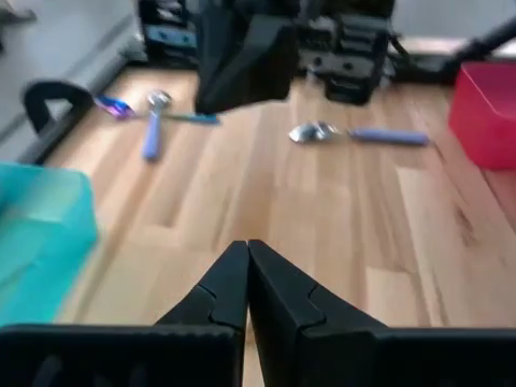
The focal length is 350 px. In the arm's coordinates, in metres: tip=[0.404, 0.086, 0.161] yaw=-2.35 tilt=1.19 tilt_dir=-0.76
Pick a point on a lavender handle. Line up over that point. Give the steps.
Lavender handle: at (153, 135)
Spot straight below the gripper: below the image
Gap right in the image ≈ -0.102 m
Gap up in the image ≈ 0.315 m
Image right, in the arm's axes = (cos(yaw), sin(yaw)) = (cos(-2.35), sin(-2.35)) = (-0.703, -0.711)
Image up, in the arm's axes = (-sin(yaw), cos(yaw)) = (0.711, -0.703)
Move = gap right × image right + gap up × image up = -0.102 × (-0.703, -0.711) + 0.315 × (0.711, -0.703) = (0.296, -0.149) m
Goal = tip + move = (0.404, 0.086) + (0.296, -0.149) = (0.700, -0.063) m
Distance to move = √(0.296² + (-0.149)²) = 0.331 m
Lined up to begin with (within 0.02 m)? 0.331 ≥ 0.02, so no
